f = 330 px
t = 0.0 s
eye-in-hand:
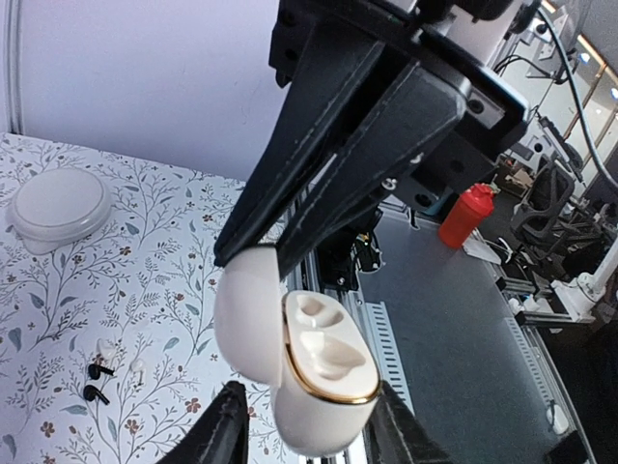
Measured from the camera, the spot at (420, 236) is 763 mm away.
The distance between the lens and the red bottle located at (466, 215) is 723 mm.
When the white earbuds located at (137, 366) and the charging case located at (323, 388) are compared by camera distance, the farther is the white earbuds.
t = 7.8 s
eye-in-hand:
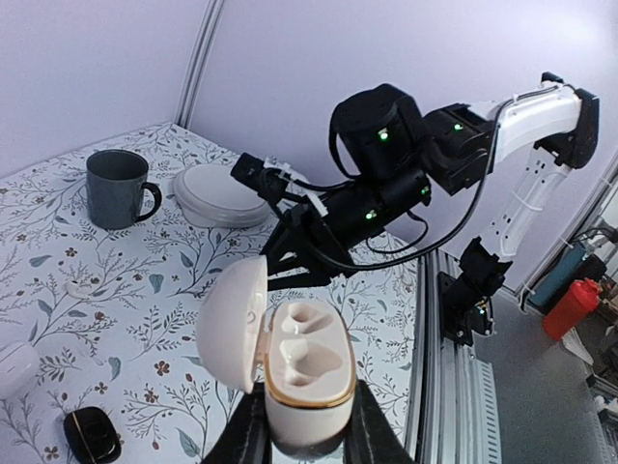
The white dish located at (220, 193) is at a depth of 550 mm.
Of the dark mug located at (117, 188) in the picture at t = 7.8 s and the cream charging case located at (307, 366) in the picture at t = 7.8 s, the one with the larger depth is the dark mug.
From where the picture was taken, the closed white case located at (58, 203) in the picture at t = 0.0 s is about 418 mm away.
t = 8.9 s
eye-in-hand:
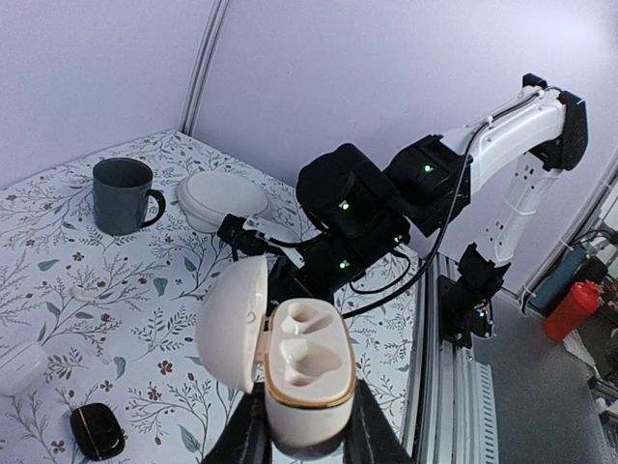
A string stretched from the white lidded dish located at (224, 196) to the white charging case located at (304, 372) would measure 530 mm.
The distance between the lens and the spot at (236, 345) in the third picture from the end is 67 mm.
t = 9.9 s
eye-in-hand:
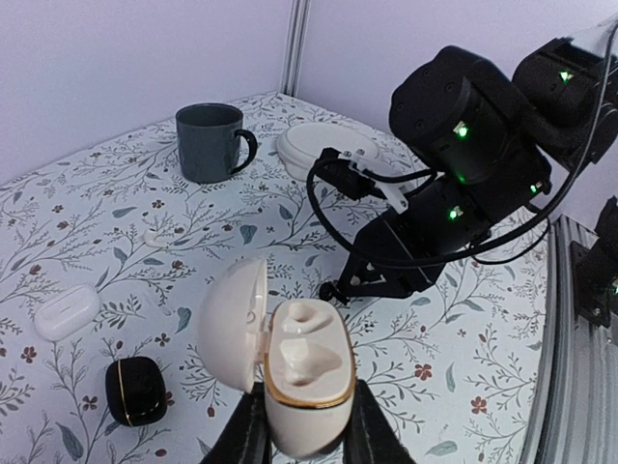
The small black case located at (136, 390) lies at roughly 190 mm from the camera.
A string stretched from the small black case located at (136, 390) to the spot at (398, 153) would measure 575 mm.
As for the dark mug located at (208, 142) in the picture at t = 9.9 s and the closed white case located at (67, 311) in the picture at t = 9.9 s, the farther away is the dark mug.
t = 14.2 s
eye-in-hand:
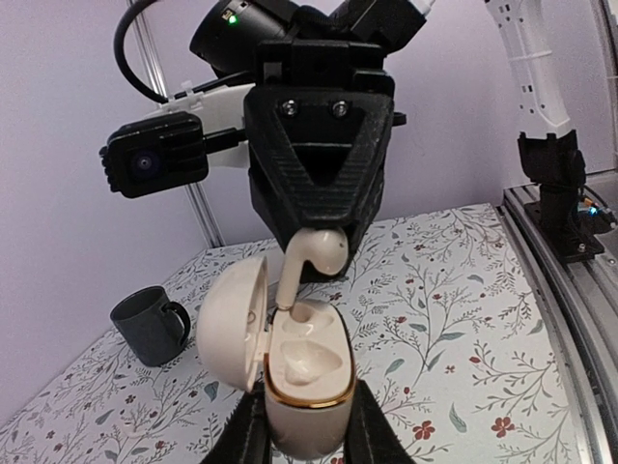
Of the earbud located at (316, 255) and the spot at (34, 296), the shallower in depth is the earbud located at (316, 255).
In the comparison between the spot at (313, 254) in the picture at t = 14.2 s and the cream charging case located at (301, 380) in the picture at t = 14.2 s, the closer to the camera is the cream charging case located at (301, 380) in the picture at t = 14.2 s.
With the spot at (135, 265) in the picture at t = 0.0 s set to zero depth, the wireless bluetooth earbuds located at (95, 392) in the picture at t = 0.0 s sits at -159 mm.
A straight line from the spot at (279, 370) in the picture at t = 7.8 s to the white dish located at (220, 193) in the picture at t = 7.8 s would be 505 mm long.
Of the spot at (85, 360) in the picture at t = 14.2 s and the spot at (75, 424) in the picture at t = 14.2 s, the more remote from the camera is the spot at (85, 360) in the picture at t = 14.2 s.
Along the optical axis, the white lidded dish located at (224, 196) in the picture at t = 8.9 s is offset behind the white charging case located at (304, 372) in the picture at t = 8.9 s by 501 mm.
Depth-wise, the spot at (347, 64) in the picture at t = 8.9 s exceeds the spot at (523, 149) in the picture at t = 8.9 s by 350 mm.
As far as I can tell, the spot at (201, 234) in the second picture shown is 490 mm from the camera.
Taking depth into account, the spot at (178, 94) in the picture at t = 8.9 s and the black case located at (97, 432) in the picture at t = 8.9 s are 772 mm apart.
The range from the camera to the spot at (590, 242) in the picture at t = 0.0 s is 2169 mm.
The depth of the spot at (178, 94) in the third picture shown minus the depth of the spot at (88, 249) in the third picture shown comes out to 369 mm.
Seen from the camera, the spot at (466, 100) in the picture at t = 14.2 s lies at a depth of 564 mm.
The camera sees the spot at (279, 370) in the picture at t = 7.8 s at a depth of 73 mm.
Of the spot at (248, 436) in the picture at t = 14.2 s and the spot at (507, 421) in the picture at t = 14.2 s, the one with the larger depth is the spot at (507, 421) in the picture at t = 14.2 s.
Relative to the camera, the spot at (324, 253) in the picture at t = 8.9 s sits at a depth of 332 mm.
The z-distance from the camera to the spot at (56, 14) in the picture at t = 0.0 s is 439 mm.
